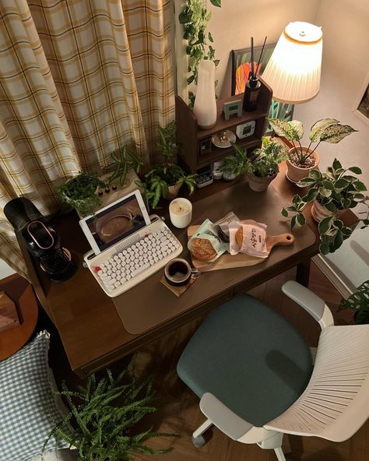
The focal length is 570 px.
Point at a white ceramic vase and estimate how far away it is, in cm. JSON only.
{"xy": [205, 96], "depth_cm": 184.4}
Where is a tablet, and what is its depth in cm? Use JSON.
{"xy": [115, 222], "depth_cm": 192.2}
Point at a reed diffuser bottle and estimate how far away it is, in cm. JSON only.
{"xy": [252, 82], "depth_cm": 191.7}
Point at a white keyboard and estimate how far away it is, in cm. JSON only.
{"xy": [135, 258], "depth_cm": 190.7}
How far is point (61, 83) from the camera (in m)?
1.72
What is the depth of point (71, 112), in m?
1.80
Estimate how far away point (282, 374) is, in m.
1.93
